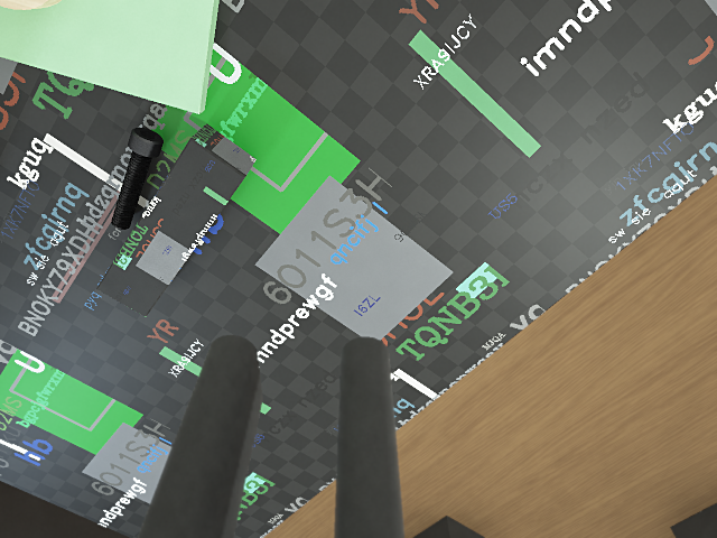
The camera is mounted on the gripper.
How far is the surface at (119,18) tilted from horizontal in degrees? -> 0
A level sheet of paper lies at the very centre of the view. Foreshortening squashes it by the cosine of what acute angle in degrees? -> 30
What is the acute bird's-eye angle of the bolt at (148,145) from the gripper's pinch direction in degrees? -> 64
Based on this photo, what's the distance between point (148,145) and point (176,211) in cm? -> 3
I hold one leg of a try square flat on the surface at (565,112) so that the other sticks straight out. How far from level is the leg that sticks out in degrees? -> 90
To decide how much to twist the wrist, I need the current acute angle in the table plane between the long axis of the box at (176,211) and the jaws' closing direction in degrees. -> 53
